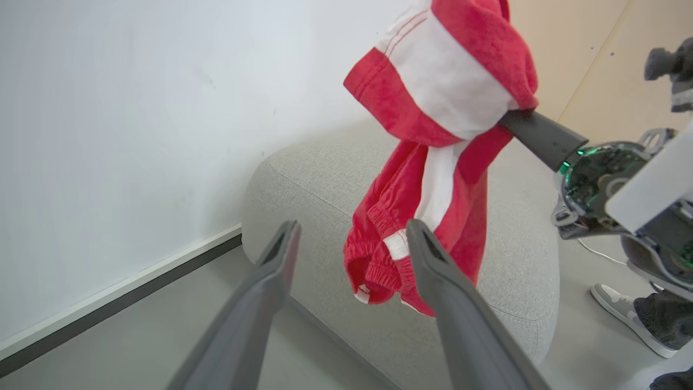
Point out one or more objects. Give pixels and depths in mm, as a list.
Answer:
- beige panel (606, 60): 1084 mm
- grey shoe (617, 303): 837 mm

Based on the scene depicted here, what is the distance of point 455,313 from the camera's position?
0.069 meters

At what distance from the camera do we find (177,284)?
0.607 meters

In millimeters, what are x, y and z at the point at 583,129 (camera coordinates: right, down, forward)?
(1127, -368, 1226)

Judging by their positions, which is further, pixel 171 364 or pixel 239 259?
pixel 239 259

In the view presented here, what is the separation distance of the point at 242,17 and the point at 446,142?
1.587 ft

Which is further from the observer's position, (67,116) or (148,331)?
(148,331)

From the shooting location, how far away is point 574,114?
1219 millimetres

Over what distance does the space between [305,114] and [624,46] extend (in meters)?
1.382

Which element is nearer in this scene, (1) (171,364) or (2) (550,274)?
(2) (550,274)

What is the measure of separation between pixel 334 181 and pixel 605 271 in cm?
125.6

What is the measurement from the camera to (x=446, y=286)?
0.076 meters

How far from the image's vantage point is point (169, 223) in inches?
21.11

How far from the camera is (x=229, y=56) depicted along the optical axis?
1.553ft

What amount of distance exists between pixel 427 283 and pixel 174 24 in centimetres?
50.7

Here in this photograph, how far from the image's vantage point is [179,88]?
431mm

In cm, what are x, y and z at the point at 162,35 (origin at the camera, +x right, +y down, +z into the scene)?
(-27.3, -25.3, 37.8)

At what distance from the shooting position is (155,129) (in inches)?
16.98
